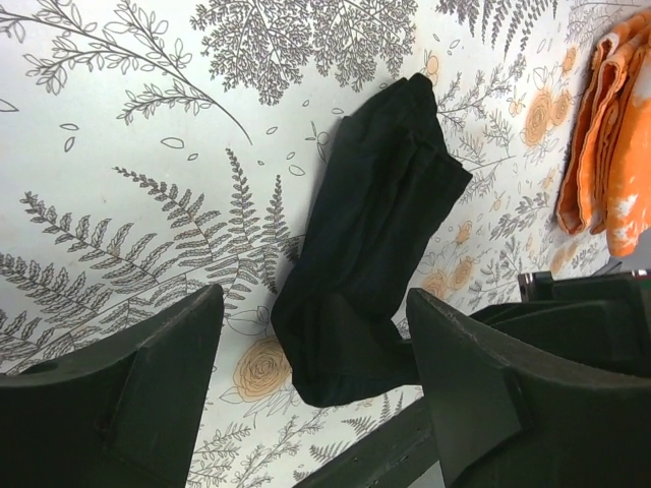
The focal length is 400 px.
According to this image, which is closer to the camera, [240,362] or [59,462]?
[59,462]

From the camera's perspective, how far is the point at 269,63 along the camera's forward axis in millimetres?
163

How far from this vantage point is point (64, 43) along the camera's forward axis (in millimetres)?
119

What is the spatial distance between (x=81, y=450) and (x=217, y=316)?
0.080 m

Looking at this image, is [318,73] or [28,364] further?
[318,73]

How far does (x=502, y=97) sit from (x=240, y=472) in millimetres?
302

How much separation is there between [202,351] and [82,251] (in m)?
0.059

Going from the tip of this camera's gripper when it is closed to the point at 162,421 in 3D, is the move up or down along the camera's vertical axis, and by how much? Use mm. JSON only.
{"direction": "down", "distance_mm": 23}

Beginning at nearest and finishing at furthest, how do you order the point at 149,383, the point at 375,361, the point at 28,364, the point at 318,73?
the point at 149,383 → the point at 28,364 → the point at 318,73 → the point at 375,361

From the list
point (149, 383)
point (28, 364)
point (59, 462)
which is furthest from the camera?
point (28, 364)

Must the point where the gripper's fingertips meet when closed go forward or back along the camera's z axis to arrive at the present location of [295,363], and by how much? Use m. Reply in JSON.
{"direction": "forward", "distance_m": 0.042}

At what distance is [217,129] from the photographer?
0.158 meters

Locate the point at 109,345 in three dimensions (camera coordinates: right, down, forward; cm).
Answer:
(-4.7, 2.2, 8.9)

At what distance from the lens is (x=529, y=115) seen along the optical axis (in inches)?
12.34

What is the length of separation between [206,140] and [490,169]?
22.9 cm

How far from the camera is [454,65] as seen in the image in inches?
9.29

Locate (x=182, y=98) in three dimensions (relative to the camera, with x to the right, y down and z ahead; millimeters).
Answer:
(-50, -55, 146)

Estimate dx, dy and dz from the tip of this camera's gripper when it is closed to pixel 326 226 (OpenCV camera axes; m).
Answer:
(0.005, -0.028, 0.043)

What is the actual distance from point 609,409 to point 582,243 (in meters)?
0.560

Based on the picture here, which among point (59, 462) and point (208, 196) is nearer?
point (59, 462)

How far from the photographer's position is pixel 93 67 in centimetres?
12.6

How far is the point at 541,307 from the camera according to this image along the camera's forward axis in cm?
19.4

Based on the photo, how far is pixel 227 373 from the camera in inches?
7.99

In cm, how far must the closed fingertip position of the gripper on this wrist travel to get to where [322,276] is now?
4.5

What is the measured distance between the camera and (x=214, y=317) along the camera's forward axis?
5.50 inches

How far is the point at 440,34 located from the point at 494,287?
9.64 inches

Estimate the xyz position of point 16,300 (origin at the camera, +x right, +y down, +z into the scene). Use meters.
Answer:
(-0.102, 0.018, 0.133)
